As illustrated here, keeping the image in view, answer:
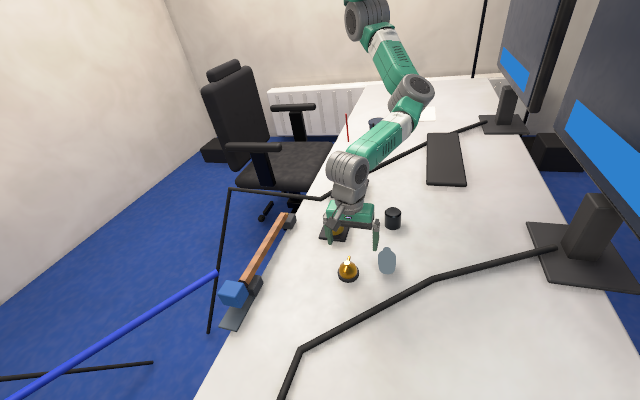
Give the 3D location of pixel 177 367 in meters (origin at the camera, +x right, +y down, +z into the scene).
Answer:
(-0.708, 0.832, 1.386)

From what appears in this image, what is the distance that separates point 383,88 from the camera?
2.072 m

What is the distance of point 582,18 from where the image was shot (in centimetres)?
208.6

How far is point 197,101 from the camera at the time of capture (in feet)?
11.281

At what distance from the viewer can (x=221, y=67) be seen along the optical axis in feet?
5.315

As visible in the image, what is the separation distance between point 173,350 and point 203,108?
2.940 meters

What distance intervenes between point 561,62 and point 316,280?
2823 mm

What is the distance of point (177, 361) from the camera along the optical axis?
4.627 ft

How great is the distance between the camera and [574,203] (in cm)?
188.4

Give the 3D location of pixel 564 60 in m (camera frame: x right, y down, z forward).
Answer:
(1.983, -1.132, 2.263)

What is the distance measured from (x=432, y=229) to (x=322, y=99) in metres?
2.325

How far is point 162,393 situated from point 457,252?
144.6cm

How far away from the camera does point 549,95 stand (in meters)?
2.435

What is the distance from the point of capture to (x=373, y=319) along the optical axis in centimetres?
66.8

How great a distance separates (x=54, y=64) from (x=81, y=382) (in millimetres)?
2187

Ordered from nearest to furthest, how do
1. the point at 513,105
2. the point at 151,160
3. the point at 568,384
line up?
the point at 568,384
the point at 513,105
the point at 151,160

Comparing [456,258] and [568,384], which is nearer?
[568,384]

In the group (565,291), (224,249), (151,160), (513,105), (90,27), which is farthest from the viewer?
(151,160)

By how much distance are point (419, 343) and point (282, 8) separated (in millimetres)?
2981

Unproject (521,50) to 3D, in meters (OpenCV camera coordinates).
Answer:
(0.800, -0.594, 1.107)

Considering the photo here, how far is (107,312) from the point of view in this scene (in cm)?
171.7

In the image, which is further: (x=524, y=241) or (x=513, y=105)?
(x=513, y=105)
